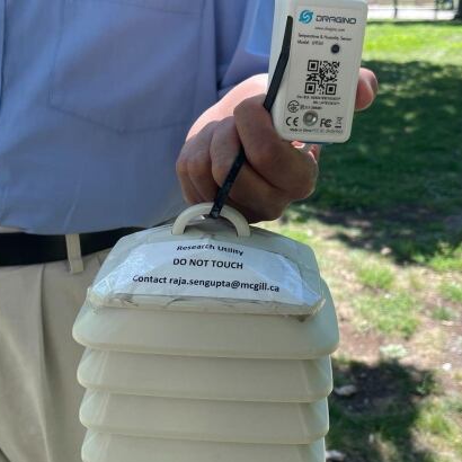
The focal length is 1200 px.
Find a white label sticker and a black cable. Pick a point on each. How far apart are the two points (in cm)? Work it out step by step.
White label sticker: at (209, 273), depth ≈ 61.5 cm
Black cable: at (268, 108), depth ≈ 67.5 cm
Gap across the image ≈ 9.7 cm
Depth gap = 67.5 − 61.5 = 6.0 cm
Total distance = √(gap across the image² + depth gap²) = √(9.7² + 6.0²) = 11.4 cm
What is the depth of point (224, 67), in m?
0.958
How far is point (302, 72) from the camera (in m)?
0.646
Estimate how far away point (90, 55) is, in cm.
92.5
